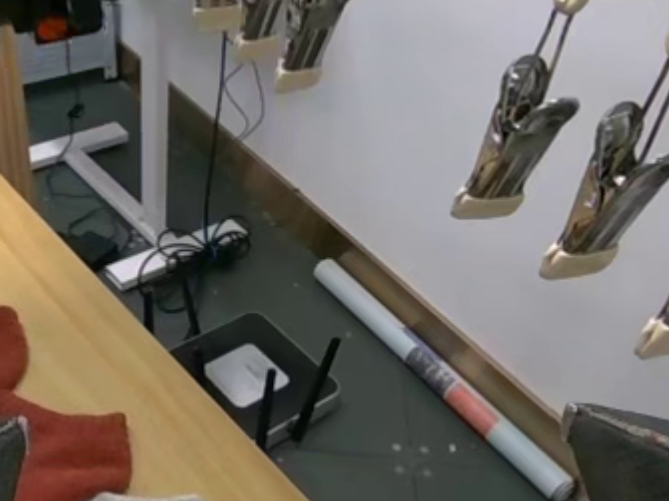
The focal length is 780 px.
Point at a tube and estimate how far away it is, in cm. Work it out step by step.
Position in the image: (442, 386)
Endpoints: (317, 265), (569, 496)
Apparent size = √((569 − 317)² + (496 − 265)²) = 342 px
Real size ≈ 59.5 cm
Depth = focal length × real size ÷ apparent size = 780 × 59.5 ÷ 342 = 135.7 cm
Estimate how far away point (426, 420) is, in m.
1.247
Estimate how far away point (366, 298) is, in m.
1.398
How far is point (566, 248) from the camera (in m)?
0.301
